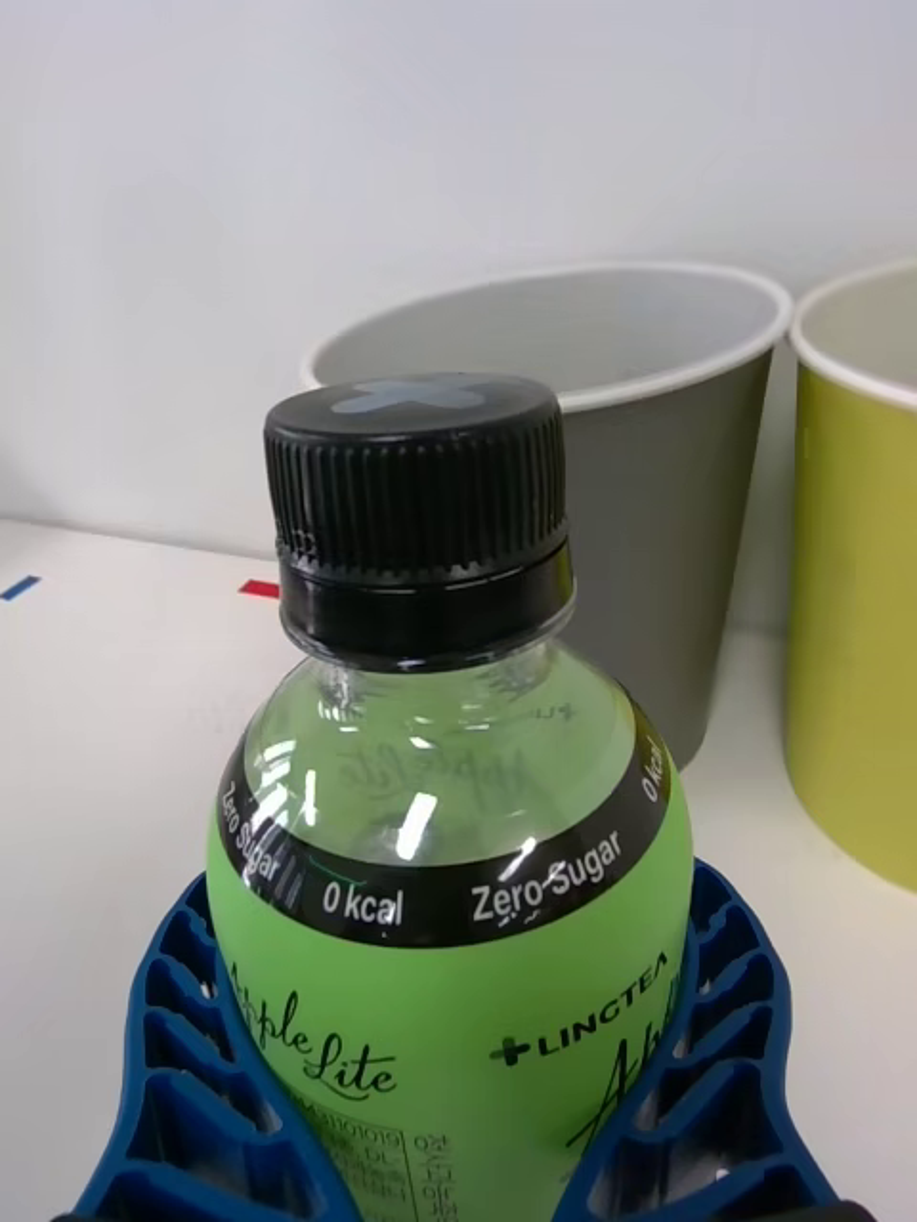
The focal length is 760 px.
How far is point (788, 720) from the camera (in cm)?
39.4
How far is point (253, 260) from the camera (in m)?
0.49
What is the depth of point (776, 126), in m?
0.34
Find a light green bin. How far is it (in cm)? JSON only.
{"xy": [860, 632], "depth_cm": 28.3}
